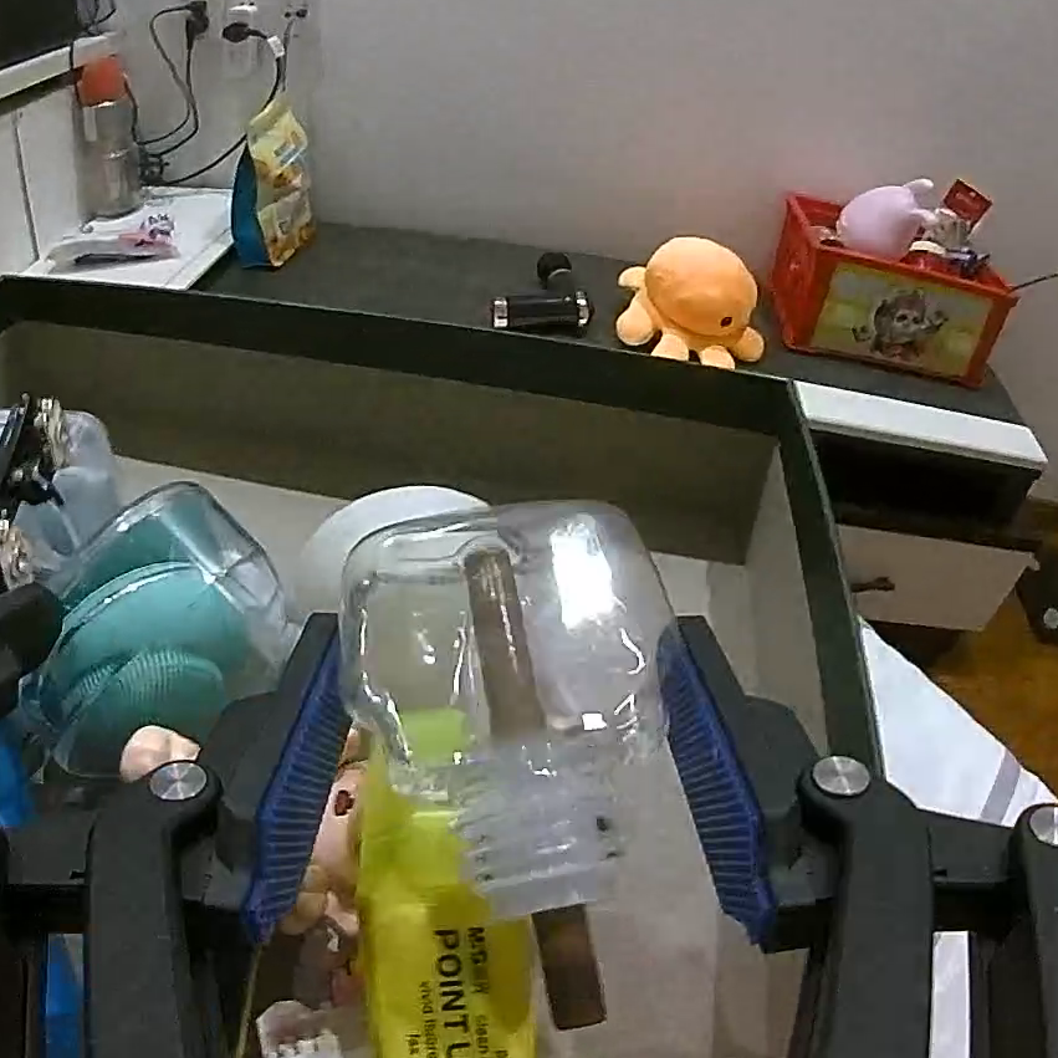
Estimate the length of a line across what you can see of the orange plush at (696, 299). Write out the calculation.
Real span ≈ 15.7 cm
Opposite edges: (630, 289), (753, 309)
Span in pixels = √((753 - 630)² + (309 - 289)²) = 125 px
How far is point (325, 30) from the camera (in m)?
1.004
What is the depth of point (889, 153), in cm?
99.5
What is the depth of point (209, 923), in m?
0.059
